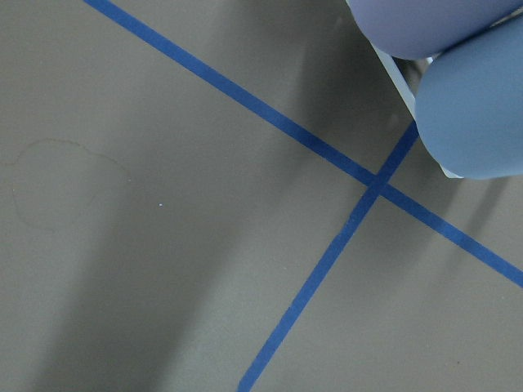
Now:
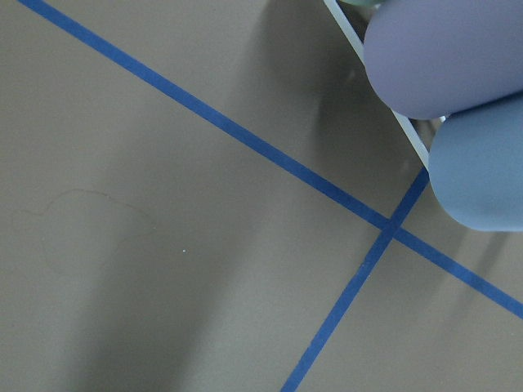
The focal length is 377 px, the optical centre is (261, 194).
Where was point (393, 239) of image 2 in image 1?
[379, 196]
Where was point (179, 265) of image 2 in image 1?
[155, 220]
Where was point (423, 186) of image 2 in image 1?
[412, 141]
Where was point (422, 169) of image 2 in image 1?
[411, 123]
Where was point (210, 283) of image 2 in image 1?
[188, 240]
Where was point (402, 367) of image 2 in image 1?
[386, 330]
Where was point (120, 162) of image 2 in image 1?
[94, 111]
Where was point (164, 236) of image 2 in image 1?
[140, 189]
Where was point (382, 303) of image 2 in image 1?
[367, 263]
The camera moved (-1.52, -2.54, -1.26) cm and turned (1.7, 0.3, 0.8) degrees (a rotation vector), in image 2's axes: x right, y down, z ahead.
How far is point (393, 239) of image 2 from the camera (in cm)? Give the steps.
In image 1: (379, 196)
Lens distortion: small
With the camera's turn undone = (379, 196) rotated by (-1.7, -0.3, -0.8) degrees = (377, 206)
Shift in y = 206 − 239 = -33 px
Pixels from centre = 206 − 194 = 12 px
Depth = (focal length × move down − pixels from centre × move ahead) / shift = (377 × (-2.54) − 12 × (-1.26)) / (-33) = (-957.58 − (-15.12)) / (-33) = -942.46 / (-33) = 28.6 cm
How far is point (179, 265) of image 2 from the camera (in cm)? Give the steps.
In image 1: (155, 220)
Lens distortion: small
With the camera's turn undone = (155, 220) rotated by (-1.7, -0.3, -0.8) degrees = (153, 233)
Shift in y = 233 − 265 = -32 px
Pixels from centre = 233 − 194 = 39 px
Depth = (focal length × move down − pixels from centre × move ahead) / shift = (377 × (-2.54) − 39 × (-1.26)) / (-32) = (-957.58 − (-49.14)) / (-32) = -908.44 / (-32) = 28.4 cm
